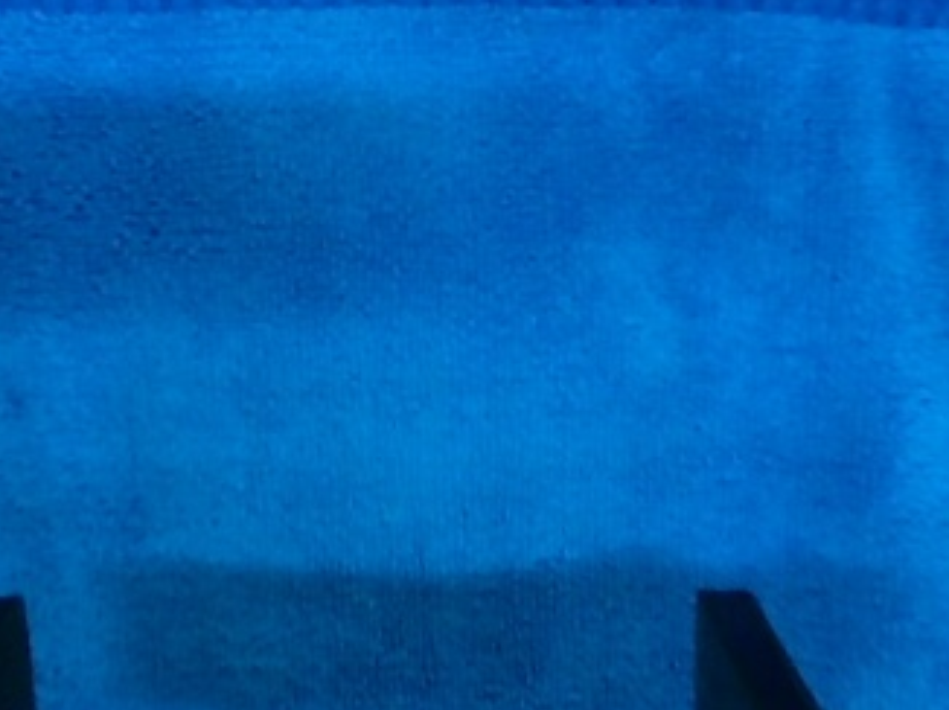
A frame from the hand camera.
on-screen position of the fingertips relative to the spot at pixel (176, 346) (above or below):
below
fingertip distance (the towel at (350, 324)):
0.045 metres
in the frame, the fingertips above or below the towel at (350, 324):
below
